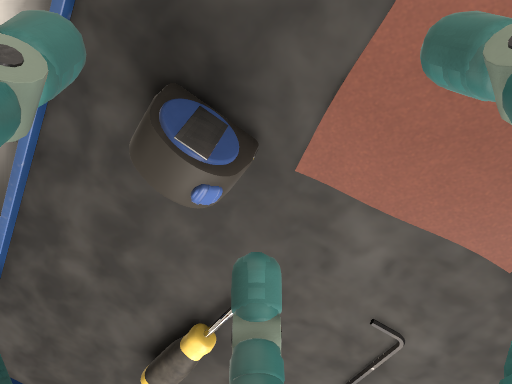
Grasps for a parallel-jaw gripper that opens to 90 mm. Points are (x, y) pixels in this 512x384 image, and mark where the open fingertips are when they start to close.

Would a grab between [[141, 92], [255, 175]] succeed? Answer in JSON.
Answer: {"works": true}

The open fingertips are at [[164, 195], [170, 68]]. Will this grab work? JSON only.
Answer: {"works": true}

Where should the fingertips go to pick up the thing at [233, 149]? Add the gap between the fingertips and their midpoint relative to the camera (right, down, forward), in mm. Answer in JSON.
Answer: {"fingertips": [[135, 109], [241, 187]], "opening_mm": 80, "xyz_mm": [-41, -26, 287]}

